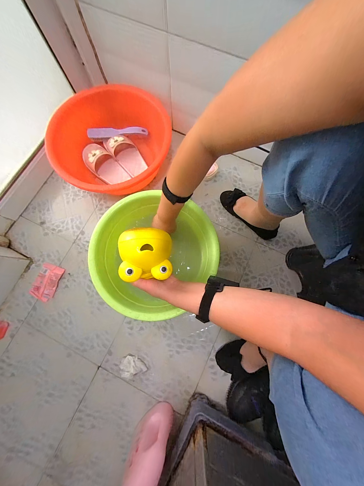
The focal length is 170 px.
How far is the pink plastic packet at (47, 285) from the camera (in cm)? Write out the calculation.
Opposite edges: (55, 265), (38, 299)
Physical size ≈ 13.0 cm
Apparent size = sqrt((55 - 38)^2 + (299 - 265)^2) = 38 px
Distance = focal length * physical size / apparent size = 170 * 13.0 / 38 = 58.2 cm
